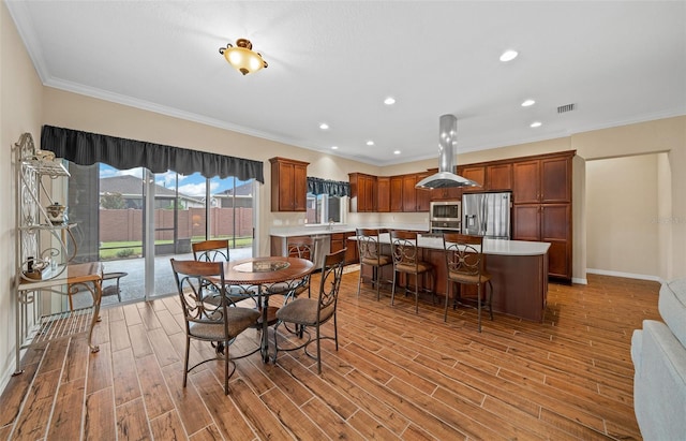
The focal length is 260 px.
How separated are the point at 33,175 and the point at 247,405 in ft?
10.0

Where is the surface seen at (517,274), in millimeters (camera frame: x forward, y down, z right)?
(3092, 648, 2104)

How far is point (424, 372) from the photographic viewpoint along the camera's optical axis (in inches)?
81.4

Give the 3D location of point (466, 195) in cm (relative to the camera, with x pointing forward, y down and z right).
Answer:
(551, -53, 266)

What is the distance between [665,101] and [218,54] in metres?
5.69

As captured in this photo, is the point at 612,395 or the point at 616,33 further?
the point at 616,33

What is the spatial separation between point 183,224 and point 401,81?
12.5ft

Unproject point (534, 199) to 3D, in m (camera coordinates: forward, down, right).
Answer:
(4.85, -0.41, 3.62)

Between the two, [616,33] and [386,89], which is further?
[386,89]

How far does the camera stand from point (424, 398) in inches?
70.2

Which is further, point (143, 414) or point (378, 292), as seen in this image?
point (378, 292)

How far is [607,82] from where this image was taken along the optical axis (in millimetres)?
3000

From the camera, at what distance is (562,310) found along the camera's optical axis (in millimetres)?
3367

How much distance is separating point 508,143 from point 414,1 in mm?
4592

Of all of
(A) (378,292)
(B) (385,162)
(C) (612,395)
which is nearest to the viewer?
(C) (612,395)

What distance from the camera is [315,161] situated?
19.8 feet

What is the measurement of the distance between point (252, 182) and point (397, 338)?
3756 mm

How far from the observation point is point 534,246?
339 cm

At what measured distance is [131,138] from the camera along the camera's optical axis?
3.51m

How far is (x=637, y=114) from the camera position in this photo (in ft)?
12.9

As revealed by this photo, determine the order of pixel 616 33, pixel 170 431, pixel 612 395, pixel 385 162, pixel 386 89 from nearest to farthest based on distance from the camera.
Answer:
pixel 170 431, pixel 612 395, pixel 616 33, pixel 386 89, pixel 385 162

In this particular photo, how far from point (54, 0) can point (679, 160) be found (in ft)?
24.2

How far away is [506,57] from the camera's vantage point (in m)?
2.51
